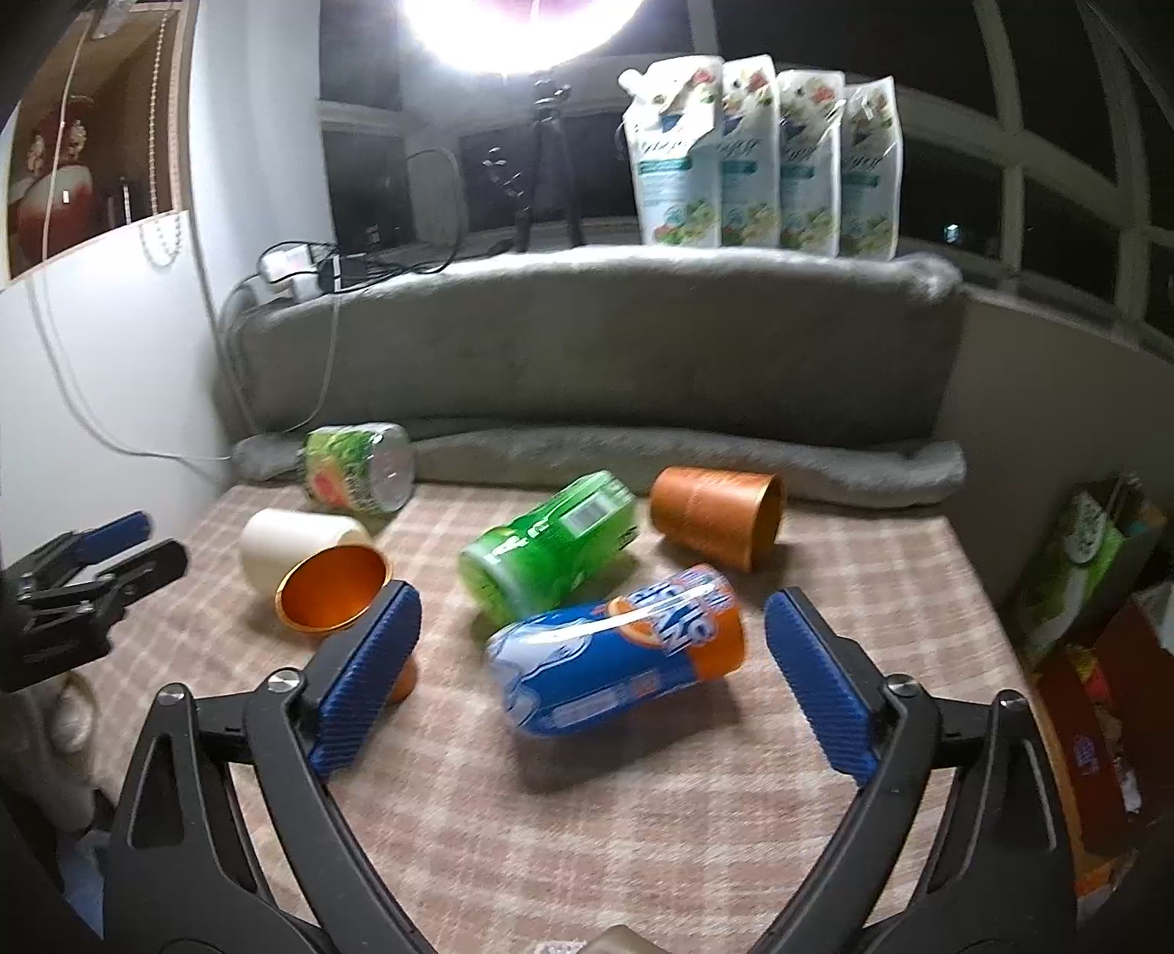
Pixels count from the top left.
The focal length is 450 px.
Please estimate the real-world length of the green bottle at (519, 571), taking its longest visible dimension. Answer in a sentence. Answer: It comes to about 12.5cm.
How wide do my fingers need to spread to hold the green bottle at (519, 571)? Tell me briefly. Answer: roughly 5.7cm
What's nearer the camera in this picture, the green can at (360, 468) or the green bottle at (519, 571)? Answer in a sentence. Answer: The green bottle is nearer.
Distance from the green bottle at (519, 571) to the green can at (360, 468)? Tell me briefly. Answer: About 19.6cm, straight-line.
